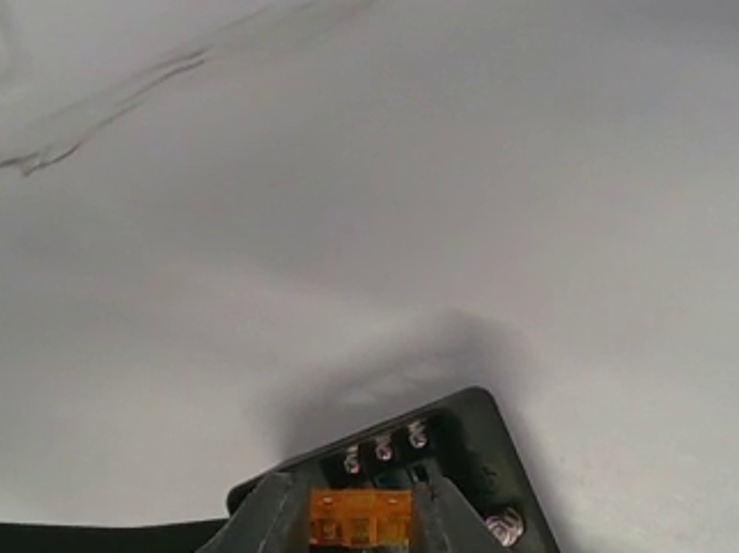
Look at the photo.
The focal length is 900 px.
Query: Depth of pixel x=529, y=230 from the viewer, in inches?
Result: About 10.6 in.
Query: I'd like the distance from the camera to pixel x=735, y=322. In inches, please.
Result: About 9.7 in.
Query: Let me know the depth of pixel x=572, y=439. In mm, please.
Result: About 270 mm.
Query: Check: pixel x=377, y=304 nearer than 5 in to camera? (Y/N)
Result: N.
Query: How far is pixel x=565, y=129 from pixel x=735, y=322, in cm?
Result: About 7.2 cm.
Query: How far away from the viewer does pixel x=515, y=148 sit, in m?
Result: About 0.269 m.
